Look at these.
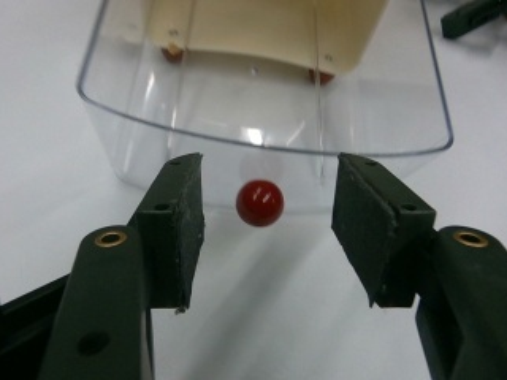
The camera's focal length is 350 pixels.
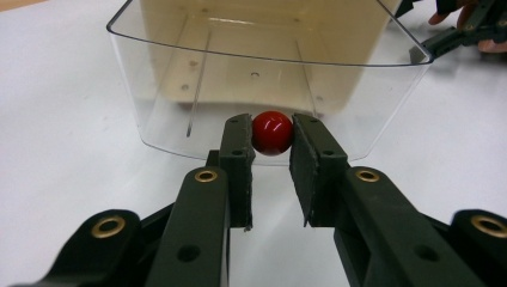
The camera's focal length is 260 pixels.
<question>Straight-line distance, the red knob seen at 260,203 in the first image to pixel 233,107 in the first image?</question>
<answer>Approximately 11.5 cm.</answer>
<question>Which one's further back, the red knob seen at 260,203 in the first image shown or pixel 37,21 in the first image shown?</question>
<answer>Pixel 37,21 in the first image shown sits farther back.</answer>
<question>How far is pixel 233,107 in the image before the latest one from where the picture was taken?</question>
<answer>Estimated at 20.3 cm.</answer>
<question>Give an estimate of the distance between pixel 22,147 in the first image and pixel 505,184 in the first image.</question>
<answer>Somewhere around 24.9 cm.</answer>
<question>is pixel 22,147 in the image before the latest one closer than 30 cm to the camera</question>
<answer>Yes</answer>
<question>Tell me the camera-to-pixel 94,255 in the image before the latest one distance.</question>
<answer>6.8 cm.</answer>
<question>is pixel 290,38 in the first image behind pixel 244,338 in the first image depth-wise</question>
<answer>Yes</answer>
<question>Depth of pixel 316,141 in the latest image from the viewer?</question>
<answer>That's 8.9 cm.</answer>
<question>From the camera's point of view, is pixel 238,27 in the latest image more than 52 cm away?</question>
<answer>No</answer>
